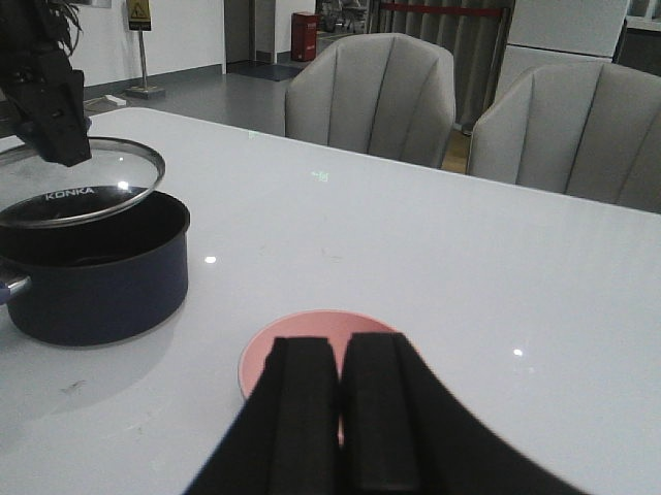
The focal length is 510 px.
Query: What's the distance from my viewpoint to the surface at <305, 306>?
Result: 52.5 cm
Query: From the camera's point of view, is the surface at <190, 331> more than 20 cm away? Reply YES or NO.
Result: YES
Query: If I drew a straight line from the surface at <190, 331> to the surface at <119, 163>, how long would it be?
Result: 17.0 cm
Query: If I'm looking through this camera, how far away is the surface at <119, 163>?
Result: 47.7 cm
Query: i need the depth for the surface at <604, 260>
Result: 66.3 cm
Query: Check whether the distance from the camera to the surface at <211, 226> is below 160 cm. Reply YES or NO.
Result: YES
